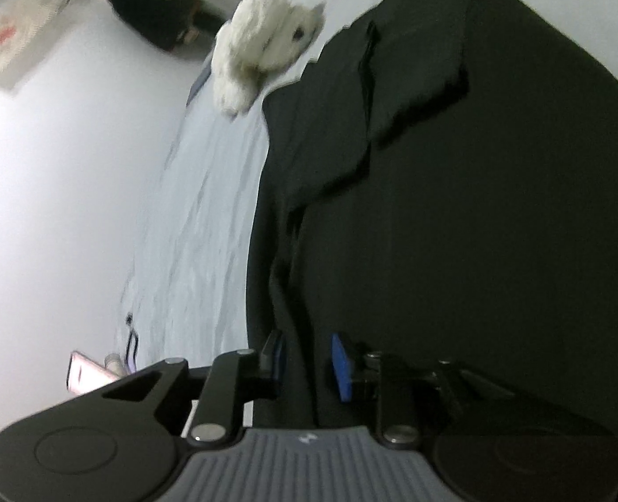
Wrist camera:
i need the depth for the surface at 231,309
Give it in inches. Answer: 11.0 in
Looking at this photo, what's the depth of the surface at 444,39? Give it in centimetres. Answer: 15.5 cm
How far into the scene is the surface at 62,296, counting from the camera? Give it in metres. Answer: 1.235 m
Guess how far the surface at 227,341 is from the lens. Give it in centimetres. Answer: 26.7 cm
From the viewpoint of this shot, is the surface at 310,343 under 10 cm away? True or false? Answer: False
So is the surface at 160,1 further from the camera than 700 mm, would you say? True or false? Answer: True
